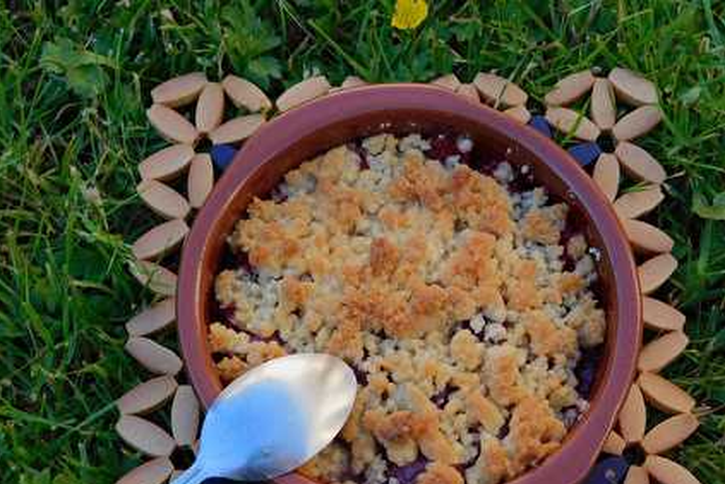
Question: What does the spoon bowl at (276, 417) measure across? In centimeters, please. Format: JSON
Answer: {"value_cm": 3.3}

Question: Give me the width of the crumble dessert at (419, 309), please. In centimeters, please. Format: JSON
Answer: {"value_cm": 12.5}

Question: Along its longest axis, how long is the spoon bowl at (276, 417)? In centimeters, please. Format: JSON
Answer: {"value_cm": 5.6}

